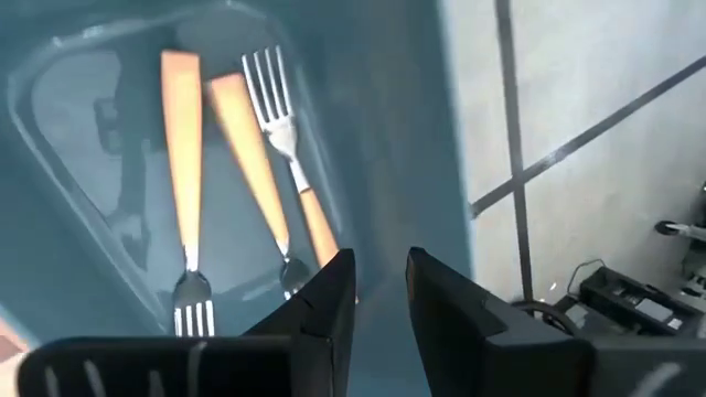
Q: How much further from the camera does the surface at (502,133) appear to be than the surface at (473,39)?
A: 0.24 m
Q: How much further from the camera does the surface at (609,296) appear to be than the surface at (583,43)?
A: 0.58 m
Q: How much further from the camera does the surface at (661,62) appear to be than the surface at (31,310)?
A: 1.77 m
